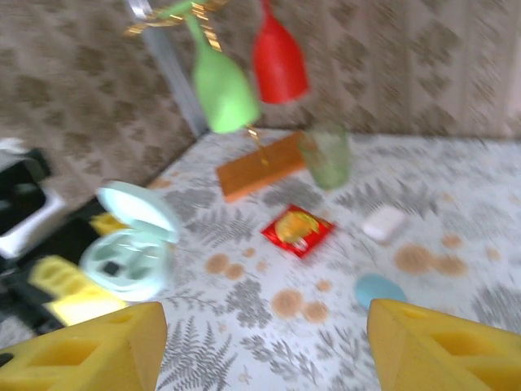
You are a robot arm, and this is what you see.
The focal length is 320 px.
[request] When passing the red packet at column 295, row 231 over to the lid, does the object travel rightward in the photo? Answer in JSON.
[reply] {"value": "no"}
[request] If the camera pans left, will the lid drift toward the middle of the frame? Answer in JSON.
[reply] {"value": "yes"}
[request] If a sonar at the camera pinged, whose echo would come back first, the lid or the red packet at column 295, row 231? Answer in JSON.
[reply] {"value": "the lid"}
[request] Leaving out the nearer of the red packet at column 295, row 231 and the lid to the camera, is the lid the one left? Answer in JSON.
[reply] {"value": "no"}
